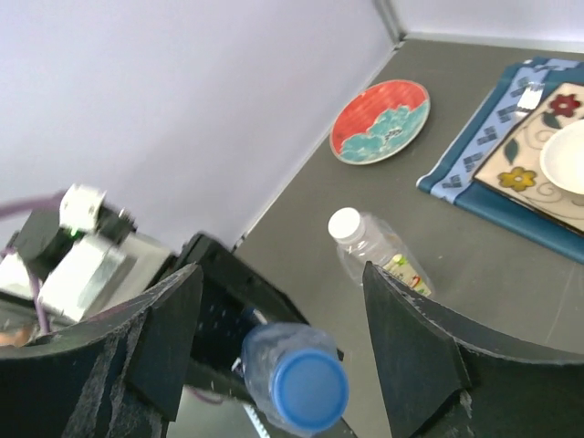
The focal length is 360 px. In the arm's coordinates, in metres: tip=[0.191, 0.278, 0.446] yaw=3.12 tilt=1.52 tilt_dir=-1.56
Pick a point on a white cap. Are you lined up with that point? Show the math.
White cap: pixel (347, 224)
Where the gripper would land if it went straight down: (478, 412)
Offset right in the picture: about -0.050 m
Offset up in the picture: about 0.168 m
Picture right, in the arm's axes = (cos(yaw), sin(yaw)) = (cos(3.12), sin(3.12)) = (-1.000, 0.022)
Picture up, in the arm's axes = (-sin(yaw), cos(yaw)) = (-0.022, -1.000)
Move = offset right * picture right + offset up * picture up = -0.050 * (-1.000, 0.022) + 0.168 * (-0.022, -1.000) = (0.046, -0.169) m
New position = tip + move = (0.191, 0.278) + (0.046, -0.169) = (0.237, 0.109) m
Length of the move = sqrt(0.046^2 + (-0.169)^2) = 0.175 m
Lined up (within 0.02 m)? 0.175 >= 0.02, so no
